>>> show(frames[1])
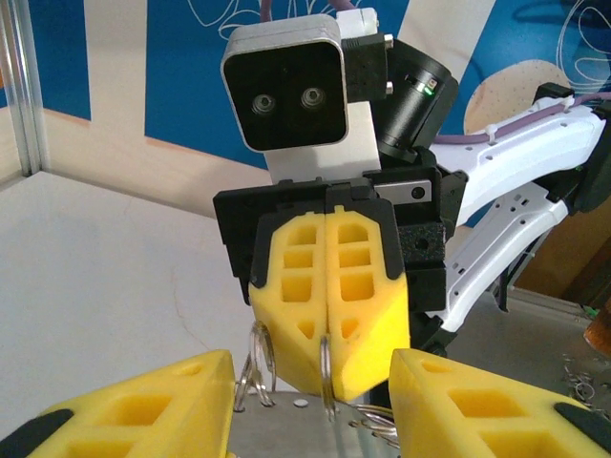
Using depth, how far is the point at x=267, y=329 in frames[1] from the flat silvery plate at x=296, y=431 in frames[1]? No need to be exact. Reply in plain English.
The distance of the point at x=267, y=329 in frames[1] from the flat silvery plate at x=296, y=431 in frames[1] is about 0.03 m.
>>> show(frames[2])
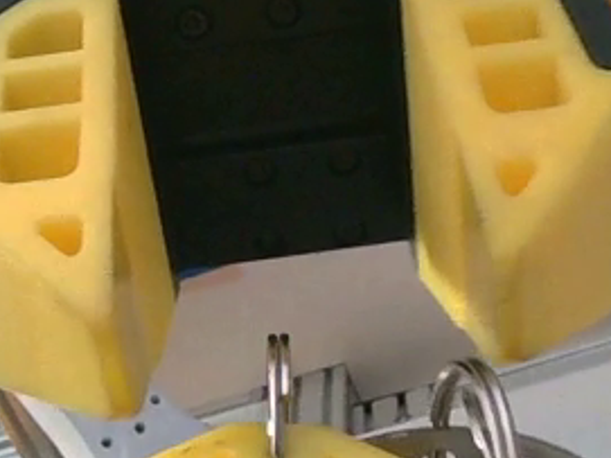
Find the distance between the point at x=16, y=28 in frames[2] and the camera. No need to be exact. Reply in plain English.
Relative to the camera, the point at x=16, y=28 in frames[2] sits at a depth of 0.12 m.
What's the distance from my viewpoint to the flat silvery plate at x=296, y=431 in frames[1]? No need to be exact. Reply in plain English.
The camera is separated from the flat silvery plate at x=296, y=431 in frames[1] by 0.10 m.
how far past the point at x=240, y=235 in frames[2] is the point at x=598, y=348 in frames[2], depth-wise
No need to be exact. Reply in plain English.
The point at x=598, y=348 in frames[2] sits deeper in the scene than the point at x=240, y=235 in frames[2], by 0.53 m.
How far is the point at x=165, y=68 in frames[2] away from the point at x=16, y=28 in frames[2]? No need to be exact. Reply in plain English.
The straight-line distance between the point at x=165, y=68 in frames[2] and the point at x=16, y=28 in frames[2] is 0.04 m.
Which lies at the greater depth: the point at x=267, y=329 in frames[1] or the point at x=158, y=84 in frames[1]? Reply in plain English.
Given the point at x=267, y=329 in frames[1] and the point at x=158, y=84 in frames[1], the farther one from the lens is the point at x=158, y=84 in frames[1].
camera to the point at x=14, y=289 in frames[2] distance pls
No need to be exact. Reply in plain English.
The point at x=14, y=289 in frames[2] sits 0.10 m from the camera.
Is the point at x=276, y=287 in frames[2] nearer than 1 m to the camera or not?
yep
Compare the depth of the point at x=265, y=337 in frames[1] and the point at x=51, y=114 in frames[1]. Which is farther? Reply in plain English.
Comparing how far the point at x=265, y=337 in frames[1] and the point at x=51, y=114 in frames[1] are from the camera, the farther is the point at x=51, y=114 in frames[1].
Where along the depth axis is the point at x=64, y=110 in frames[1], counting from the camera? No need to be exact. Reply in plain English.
The point at x=64, y=110 in frames[1] has a depth from the camera of 0.74 m.
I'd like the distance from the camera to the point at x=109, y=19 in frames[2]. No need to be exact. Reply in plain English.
The point at x=109, y=19 in frames[2] sits 0.12 m from the camera.
